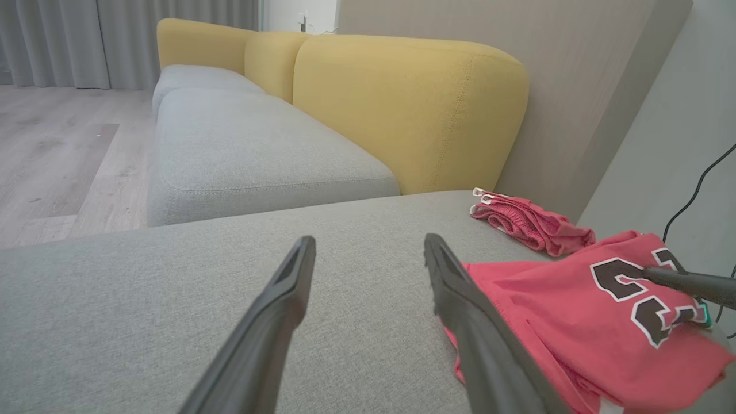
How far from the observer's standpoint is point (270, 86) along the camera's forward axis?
5.781ft

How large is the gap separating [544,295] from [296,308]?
24.3cm

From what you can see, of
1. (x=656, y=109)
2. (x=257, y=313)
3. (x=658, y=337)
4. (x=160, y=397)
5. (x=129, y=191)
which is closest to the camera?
(x=257, y=313)

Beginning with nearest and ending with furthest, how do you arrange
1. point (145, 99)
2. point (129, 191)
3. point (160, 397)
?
point (160, 397)
point (129, 191)
point (145, 99)

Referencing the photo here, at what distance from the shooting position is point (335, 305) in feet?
0.830

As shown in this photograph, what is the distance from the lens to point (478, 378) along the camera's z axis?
0.063m

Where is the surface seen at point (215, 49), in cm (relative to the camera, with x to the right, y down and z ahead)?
(-126.4, -140.5, 227.1)

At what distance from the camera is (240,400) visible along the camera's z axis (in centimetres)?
5.2

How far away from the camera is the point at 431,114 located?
0.706m

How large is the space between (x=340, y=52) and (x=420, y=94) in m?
0.526

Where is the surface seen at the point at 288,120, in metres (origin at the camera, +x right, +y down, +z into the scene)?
(-0.268, -0.336, 0.952)

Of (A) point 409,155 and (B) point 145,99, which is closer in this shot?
(A) point 409,155

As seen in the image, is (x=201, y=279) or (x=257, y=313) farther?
(x=201, y=279)

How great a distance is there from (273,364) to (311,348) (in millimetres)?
164

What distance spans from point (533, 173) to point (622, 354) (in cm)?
71.6

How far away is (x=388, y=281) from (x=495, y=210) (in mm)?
253

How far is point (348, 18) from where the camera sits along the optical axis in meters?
1.562

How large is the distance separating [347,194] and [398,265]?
373 mm

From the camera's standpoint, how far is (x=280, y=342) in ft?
0.227

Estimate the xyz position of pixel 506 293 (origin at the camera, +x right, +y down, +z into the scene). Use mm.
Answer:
(121, 65, 243)

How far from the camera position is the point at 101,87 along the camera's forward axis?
2649 millimetres

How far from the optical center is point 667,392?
0.608ft
